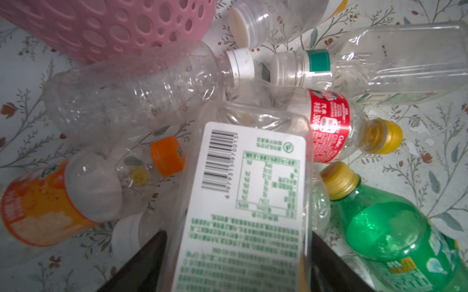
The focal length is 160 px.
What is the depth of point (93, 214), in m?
0.12
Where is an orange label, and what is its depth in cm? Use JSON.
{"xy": [41, 217], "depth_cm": 10.8}
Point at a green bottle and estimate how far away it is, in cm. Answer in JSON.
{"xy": [408, 254], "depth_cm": 11.8}
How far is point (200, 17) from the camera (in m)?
0.17
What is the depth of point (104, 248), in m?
0.16
